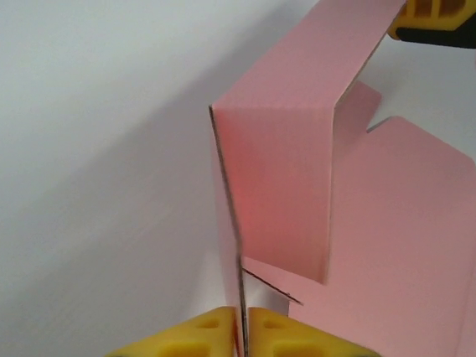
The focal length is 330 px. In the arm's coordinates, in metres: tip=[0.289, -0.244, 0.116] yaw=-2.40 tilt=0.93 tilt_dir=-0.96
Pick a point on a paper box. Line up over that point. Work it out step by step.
Paper box: at (371, 225)
Spot straight below the gripper: (217, 342)
Offset right in the image ≈ 0.097 m
Offset up in the image ≈ 0.072 m
Image right, in the arm's axes = (cos(yaw), sin(yaw)) = (cos(-2.40), sin(-2.40)) = (-0.737, -0.675)
Image up, in the arm's axes = (-sin(yaw), cos(yaw)) = (0.675, -0.737)
Move = offset right · image right + offset up · image up = 0.097 · (-0.737, -0.675) + 0.072 · (0.675, -0.737) = (-0.023, -0.119) m
Goal = tip + move = (0.289, -0.244) + (-0.023, -0.119) = (0.266, -0.363) m
Distance to move = √((-0.023)² + (-0.119)²) = 0.121 m
Lined up to begin with (within 0.02 m)? 0.121 ≥ 0.02, so no
